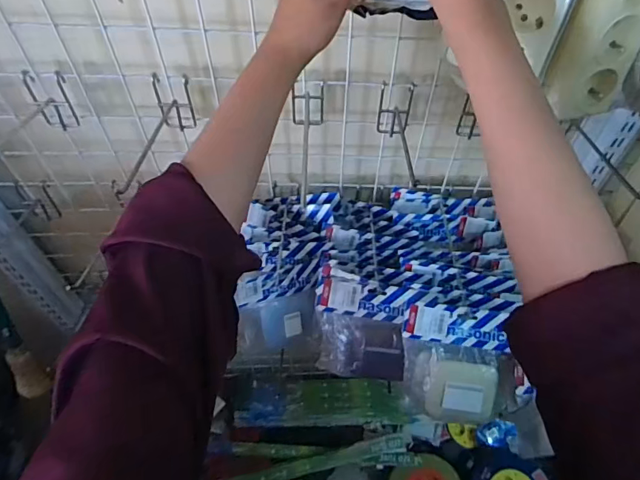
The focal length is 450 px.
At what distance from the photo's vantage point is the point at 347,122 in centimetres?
62.9

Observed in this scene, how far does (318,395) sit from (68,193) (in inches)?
32.52

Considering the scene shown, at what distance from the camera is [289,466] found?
1.195 meters

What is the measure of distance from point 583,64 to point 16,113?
640mm

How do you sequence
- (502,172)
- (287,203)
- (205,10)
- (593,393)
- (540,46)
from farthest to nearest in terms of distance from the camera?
(287,203), (205,10), (540,46), (502,172), (593,393)

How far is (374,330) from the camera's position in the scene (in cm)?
57.3

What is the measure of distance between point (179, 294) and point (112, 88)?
42.3 centimetres

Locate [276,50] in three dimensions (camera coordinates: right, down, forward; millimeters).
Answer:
(-32, -144, 350)

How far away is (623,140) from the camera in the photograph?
1.850 feet

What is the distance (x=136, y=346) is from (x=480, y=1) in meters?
0.291

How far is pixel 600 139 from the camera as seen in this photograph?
1.885ft

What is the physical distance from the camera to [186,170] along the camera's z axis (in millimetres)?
312

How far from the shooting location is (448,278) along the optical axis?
0.586 metres

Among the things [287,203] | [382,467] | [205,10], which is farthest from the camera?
[382,467]

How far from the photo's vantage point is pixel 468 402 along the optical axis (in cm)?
53.6

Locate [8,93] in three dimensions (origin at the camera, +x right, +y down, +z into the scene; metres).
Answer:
(-0.375, -0.177, 0.580)

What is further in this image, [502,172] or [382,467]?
[382,467]

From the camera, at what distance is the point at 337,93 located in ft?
1.939

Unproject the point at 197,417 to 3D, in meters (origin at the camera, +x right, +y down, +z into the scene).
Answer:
(-0.073, 0.107, 0.279)

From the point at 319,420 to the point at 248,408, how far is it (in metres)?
0.200

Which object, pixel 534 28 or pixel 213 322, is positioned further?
pixel 534 28

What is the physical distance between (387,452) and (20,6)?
117.3cm
